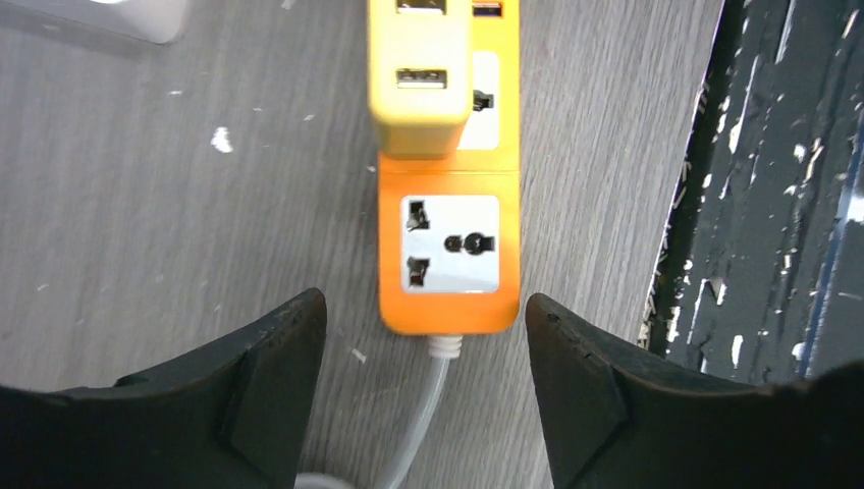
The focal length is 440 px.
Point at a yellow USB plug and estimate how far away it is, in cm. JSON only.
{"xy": [421, 94], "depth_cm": 10.6}
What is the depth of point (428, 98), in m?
0.106
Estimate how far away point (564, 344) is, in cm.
10.6
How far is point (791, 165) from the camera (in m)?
0.185
